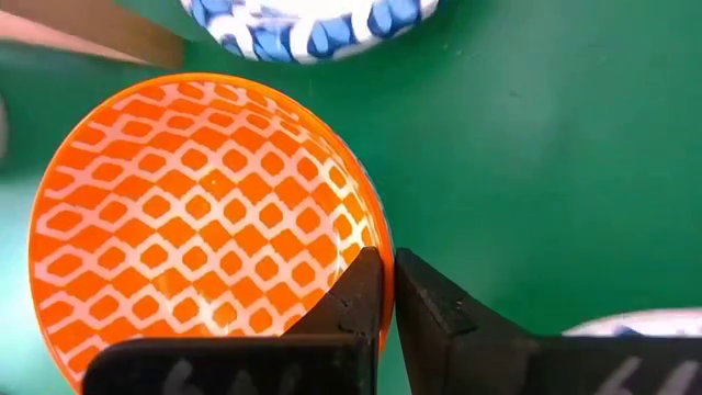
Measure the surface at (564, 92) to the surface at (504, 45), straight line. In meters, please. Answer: 0.035
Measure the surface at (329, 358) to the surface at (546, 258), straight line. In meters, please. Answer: 0.164
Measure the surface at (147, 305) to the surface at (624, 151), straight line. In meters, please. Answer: 0.215
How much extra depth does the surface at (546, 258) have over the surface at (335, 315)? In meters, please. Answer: 0.104
